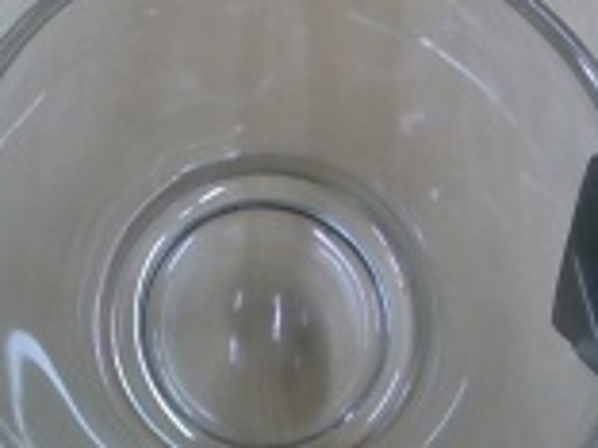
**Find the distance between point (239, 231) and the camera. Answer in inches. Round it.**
Maybe 6 inches.

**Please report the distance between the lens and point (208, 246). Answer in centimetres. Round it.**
Somewhere near 16 centimetres.

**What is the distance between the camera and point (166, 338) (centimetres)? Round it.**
16 centimetres, roughly.

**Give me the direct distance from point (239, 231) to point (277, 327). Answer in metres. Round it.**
About 0.02 metres apart.

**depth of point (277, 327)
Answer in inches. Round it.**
Its depth is about 6 inches.

